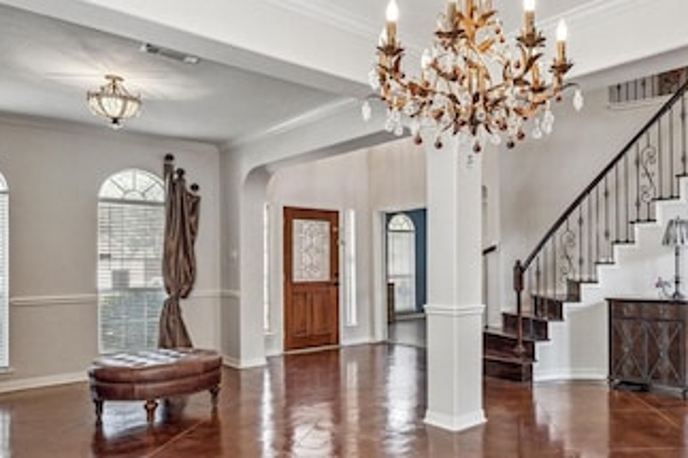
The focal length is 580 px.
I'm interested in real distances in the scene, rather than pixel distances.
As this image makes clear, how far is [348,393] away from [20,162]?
13.7 feet

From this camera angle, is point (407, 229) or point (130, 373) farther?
point (407, 229)

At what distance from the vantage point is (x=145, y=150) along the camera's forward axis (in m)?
7.70

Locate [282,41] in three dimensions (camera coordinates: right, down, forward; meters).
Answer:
(-0.31, -1.07, 3.57)

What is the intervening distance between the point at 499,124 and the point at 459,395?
7.98ft

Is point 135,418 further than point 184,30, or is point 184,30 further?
point 135,418

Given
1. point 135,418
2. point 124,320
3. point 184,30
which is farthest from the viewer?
point 124,320

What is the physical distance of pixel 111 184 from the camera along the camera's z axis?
752 centimetres

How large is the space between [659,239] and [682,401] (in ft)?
5.41

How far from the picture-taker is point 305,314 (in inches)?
347

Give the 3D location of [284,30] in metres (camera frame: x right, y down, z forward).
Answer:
(-0.30, -1.14, 3.58)

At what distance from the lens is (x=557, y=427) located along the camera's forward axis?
411 cm

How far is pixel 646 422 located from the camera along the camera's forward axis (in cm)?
404

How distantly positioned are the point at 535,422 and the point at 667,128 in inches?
143

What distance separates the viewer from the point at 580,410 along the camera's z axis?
453 centimetres

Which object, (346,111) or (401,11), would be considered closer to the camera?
(401,11)

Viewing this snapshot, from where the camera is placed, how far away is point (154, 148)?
25.4 feet

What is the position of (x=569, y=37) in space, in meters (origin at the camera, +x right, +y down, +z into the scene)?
(1.41, -1.19, 3.43)

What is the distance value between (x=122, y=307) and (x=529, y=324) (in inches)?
189

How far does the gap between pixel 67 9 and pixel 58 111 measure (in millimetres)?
3749

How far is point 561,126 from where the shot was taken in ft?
23.2

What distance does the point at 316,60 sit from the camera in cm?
368

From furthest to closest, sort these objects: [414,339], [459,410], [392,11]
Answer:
[414,339], [459,410], [392,11]
